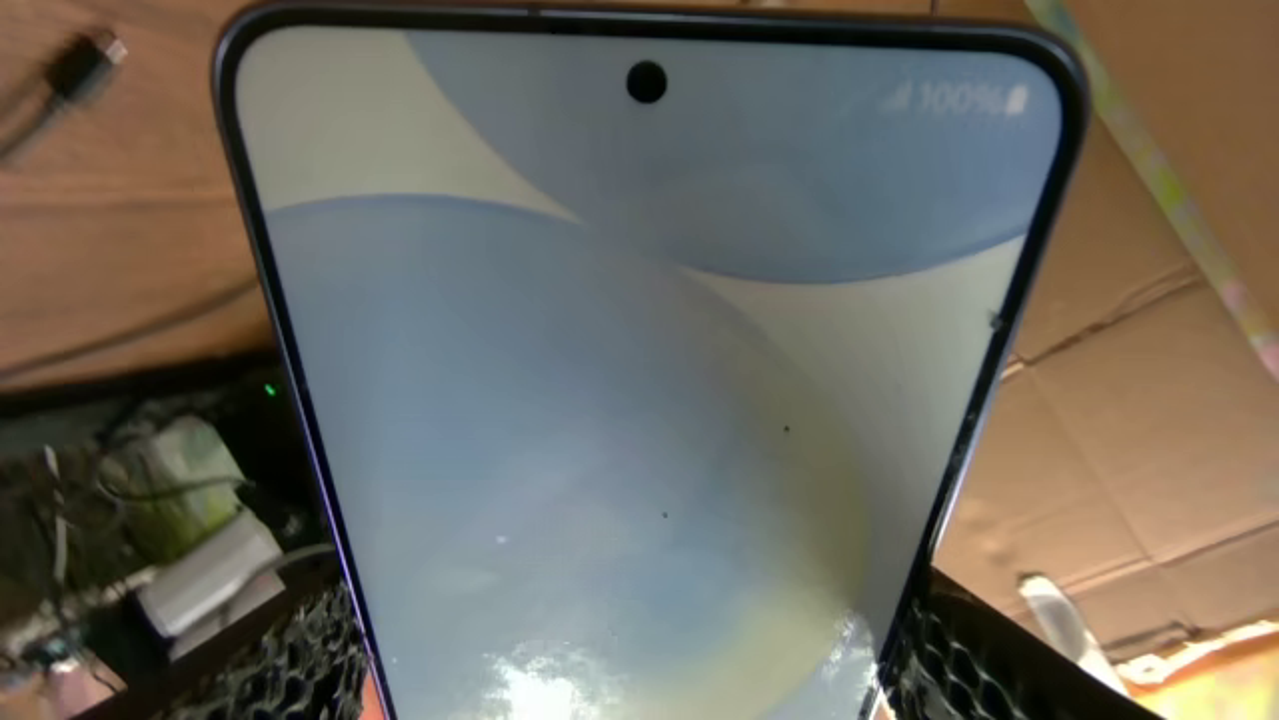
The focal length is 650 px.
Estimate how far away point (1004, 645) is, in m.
0.07
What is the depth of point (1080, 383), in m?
0.81
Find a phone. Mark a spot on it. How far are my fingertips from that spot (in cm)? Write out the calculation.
Where the fingertips would meet: pixel (634, 590), depth ≈ 9.5 cm
Phone: pixel (650, 233), depth ≈ 6.3 cm
Forward = object depth − fingertip depth = 6.3 − 9.5 = -3.2 cm
Right of the fingertips ≈ 0.2 cm
Down from the fingertips ≈ -4.6 cm
Distance = √(forward² + right² + down²) = √((-3.2)² + 0.2² + (-4.6)²) = 5.6 cm
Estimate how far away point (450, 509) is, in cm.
7.9
